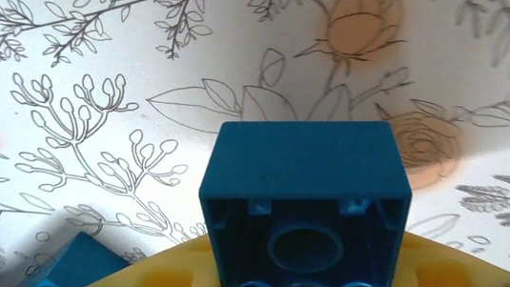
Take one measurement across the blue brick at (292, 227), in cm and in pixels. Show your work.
Physical size ≈ 3.2 cm
Opposite edges: (208, 227), (403, 227)
Apparent size = 403 - 208 = 195 px
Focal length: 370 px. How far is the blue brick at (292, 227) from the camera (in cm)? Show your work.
Depth = focal length * physical size / apparent size = 370 * 3.2 / 195 = 6.1 cm
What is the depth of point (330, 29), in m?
0.088
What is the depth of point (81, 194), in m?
0.120
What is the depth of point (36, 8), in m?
0.091
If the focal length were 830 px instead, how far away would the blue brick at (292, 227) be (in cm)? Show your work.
Depth = focal length * physical size / apparent size = 830 * 3.2 / 195 = 13.6 cm
